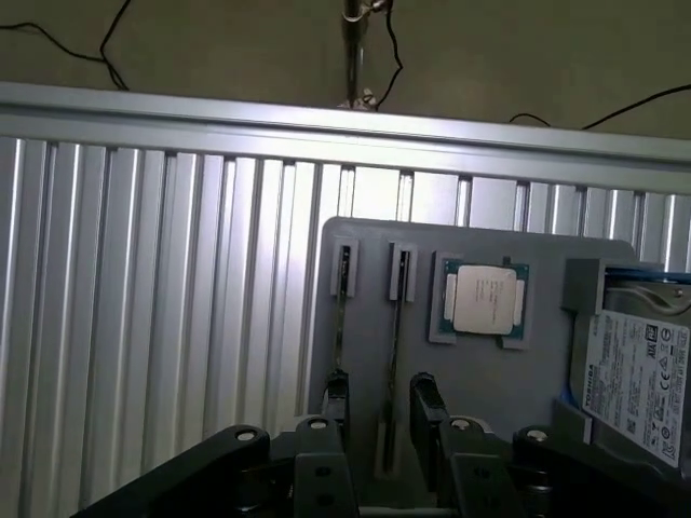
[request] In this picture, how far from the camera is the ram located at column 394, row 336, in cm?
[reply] Roughly 27.3 centimeters.
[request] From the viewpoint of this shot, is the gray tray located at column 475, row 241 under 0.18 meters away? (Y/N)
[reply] N
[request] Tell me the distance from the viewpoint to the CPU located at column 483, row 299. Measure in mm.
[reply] Roughly 265 millimeters from the viewpoint.
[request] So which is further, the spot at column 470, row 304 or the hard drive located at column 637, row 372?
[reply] That would be the spot at column 470, row 304.
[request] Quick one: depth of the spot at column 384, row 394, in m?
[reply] 0.276 meters.
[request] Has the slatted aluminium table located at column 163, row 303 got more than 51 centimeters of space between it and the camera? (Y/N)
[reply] N
